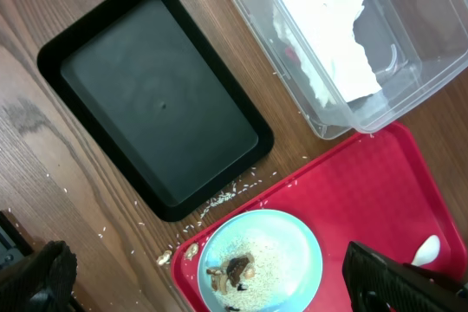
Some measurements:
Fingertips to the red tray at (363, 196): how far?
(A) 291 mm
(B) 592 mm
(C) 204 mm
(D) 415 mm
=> D
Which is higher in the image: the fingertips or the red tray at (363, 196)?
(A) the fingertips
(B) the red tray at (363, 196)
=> B
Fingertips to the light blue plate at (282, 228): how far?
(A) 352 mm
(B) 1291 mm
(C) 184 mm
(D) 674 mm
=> A
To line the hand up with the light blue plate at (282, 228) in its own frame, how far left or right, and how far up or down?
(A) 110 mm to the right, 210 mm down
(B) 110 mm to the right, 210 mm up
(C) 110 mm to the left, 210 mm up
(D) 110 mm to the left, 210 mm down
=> A
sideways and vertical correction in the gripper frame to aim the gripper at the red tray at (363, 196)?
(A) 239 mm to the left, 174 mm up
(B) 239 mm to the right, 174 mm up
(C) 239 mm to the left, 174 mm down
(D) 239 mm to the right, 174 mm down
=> D
